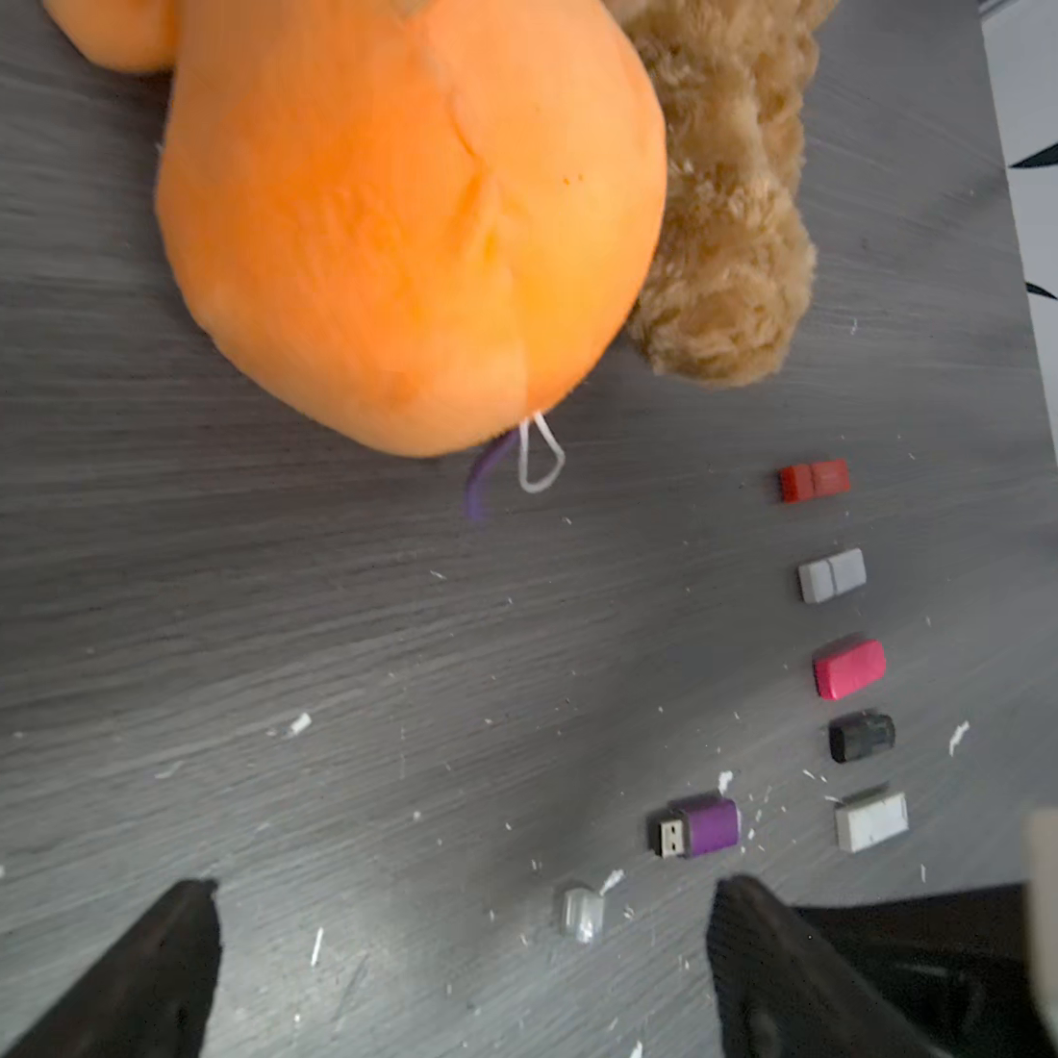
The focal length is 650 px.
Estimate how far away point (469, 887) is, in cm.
20.4
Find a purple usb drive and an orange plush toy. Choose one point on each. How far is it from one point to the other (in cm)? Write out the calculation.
Purple usb drive: pixel (695, 827), depth ≈ 25.3 cm
Orange plush toy: pixel (413, 194), depth ≈ 11.9 cm
Gap across the image ≈ 19.2 cm
Depth gap = 25.3 - 11.9 = 13.4 cm
Distance = √(gap across the image² + depth gap²) = √(19.2² + 13.4²) = 23.4 cm
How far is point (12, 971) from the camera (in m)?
0.140
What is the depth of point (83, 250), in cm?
16.3
